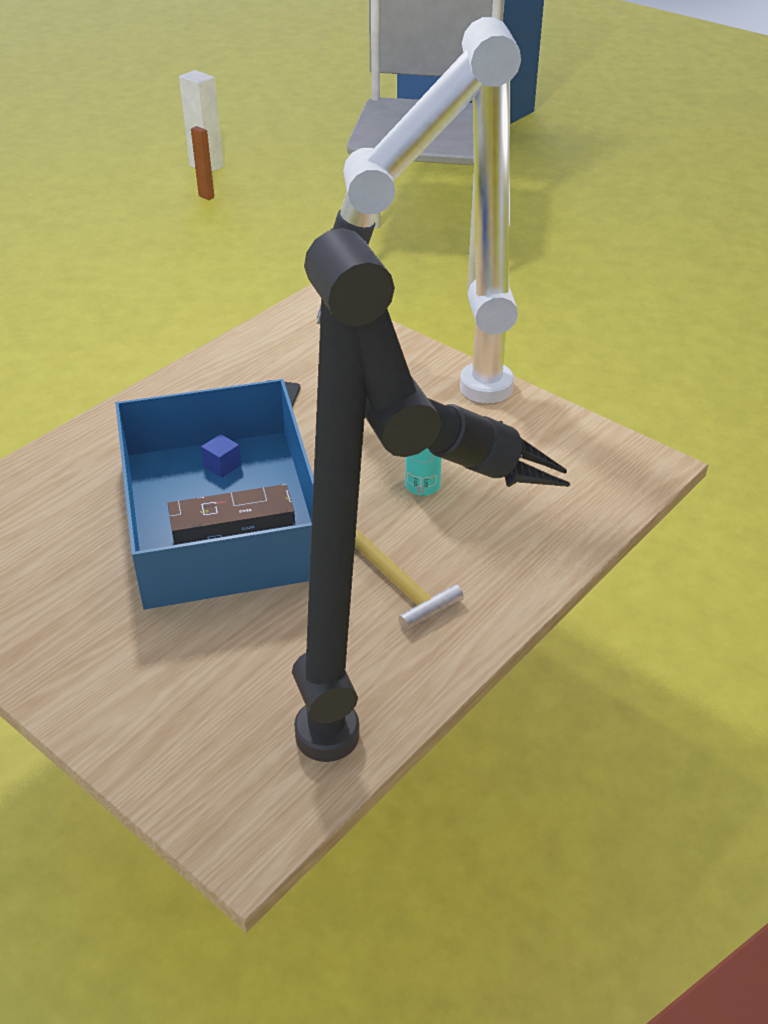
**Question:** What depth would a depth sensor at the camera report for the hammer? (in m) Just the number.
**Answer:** 1.8

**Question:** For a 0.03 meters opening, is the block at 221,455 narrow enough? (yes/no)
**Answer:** No

